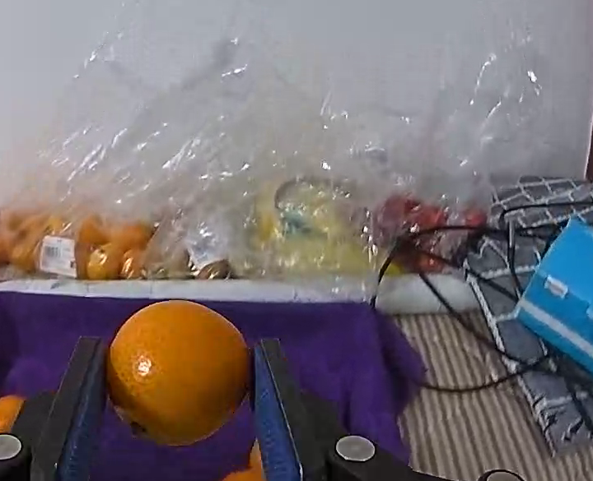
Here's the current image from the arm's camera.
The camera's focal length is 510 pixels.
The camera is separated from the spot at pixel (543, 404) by 32.1 cm.
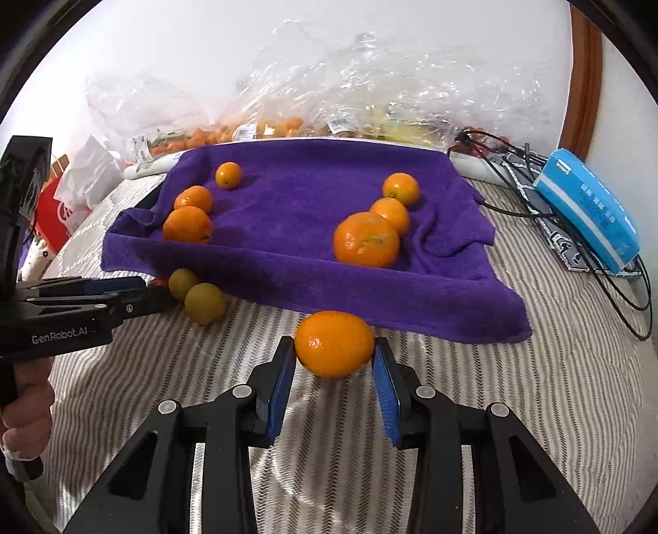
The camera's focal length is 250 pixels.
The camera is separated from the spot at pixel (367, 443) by 10.6 cm.
